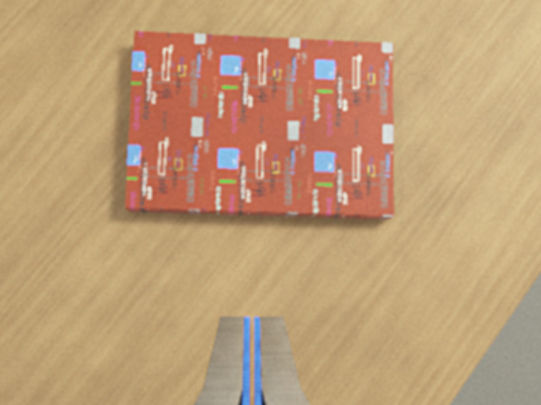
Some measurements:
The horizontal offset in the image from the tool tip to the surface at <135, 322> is 8 centimetres left.
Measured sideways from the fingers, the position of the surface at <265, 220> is 1 centimetre right.
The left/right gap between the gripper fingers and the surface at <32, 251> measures 16 centimetres left.
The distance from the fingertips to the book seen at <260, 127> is 29 centimetres.
